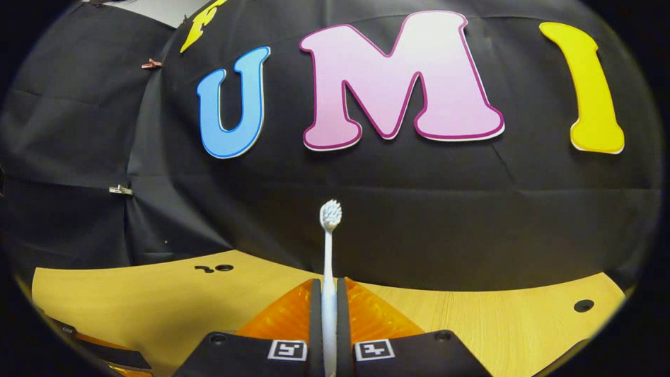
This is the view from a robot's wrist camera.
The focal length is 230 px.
(1) From the spot at column 357, row 160, how far is the spot at column 211, row 91?
[A] 306 mm
[B] 834 mm
[C] 1377 mm
[D] 505 mm
Solution: [D] 505 mm
(2) Based on this photo, what's the distance between the spot at column 354, row 127 and the spot at column 160, row 102?
[A] 909 mm
[B] 519 mm
Solution: [A] 909 mm
(3) Measured from the camera, is the spot at column 270, row 122 farther than the spot at column 354, row 127?
[A] Yes
[B] No
Solution: [A] Yes
(4) Is the spot at column 357, row 160 or is the spot at column 333, row 313 the farther one from the camera?
[A] the spot at column 333, row 313
[B] the spot at column 357, row 160
Solution: [B] the spot at column 357, row 160
